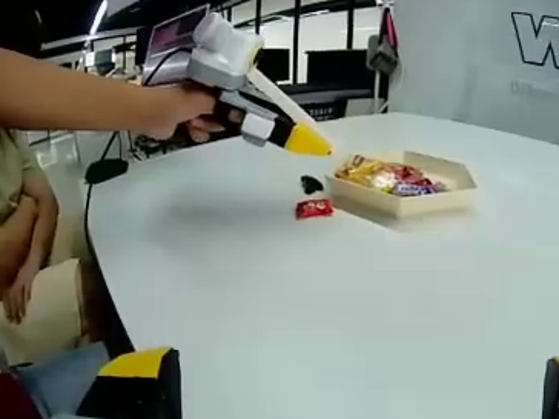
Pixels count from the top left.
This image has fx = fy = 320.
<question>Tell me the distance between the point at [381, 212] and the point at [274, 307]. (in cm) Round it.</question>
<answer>20 centimetres</answer>
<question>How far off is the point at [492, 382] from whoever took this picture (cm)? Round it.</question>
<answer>Looks like 14 centimetres.</answer>
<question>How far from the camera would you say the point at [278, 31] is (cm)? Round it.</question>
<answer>That's 431 centimetres.</answer>
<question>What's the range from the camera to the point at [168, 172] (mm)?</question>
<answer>About 589 millimetres from the camera.</answer>
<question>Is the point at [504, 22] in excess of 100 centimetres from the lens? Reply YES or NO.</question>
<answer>YES.</answer>
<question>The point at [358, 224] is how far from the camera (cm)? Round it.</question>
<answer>It's 35 centimetres away.</answer>
